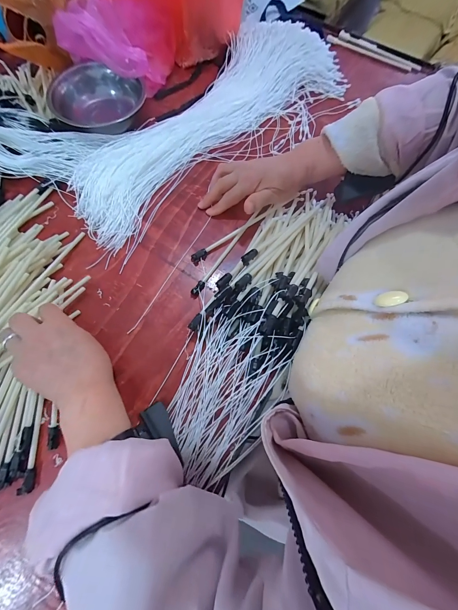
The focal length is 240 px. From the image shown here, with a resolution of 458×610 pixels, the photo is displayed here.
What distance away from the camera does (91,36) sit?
317 mm

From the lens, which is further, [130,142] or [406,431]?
[130,142]

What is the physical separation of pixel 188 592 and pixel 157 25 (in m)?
0.784

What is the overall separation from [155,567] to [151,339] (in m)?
0.211

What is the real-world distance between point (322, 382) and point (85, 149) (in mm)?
474

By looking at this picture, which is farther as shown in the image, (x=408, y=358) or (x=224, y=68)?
(x=224, y=68)

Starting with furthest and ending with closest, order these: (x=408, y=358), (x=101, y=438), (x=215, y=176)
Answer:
(x=215, y=176) → (x=101, y=438) → (x=408, y=358)

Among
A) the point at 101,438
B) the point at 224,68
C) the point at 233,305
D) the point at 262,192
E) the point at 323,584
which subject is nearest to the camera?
the point at 323,584

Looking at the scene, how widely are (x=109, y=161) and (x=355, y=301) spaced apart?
0.409 meters

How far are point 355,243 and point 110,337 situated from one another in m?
0.316

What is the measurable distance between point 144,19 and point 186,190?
0.342 m

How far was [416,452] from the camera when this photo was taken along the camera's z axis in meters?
0.137

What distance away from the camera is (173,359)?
0.325 m

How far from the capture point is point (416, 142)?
296 mm

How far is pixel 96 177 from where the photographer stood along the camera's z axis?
1.171 feet

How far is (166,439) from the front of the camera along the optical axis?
0.816 feet

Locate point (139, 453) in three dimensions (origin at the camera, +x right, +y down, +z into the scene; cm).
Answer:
(-8.0, 12.8, 22.0)

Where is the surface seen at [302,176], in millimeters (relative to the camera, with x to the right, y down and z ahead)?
(100, -180, 335)

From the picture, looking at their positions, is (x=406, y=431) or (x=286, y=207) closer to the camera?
(x=406, y=431)

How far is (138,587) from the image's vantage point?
0.161 meters

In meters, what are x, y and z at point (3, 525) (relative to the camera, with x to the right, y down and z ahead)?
(-0.237, 0.229, 0.259)

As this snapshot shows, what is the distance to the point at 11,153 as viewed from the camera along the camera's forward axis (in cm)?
34.8

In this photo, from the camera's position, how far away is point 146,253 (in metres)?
0.360
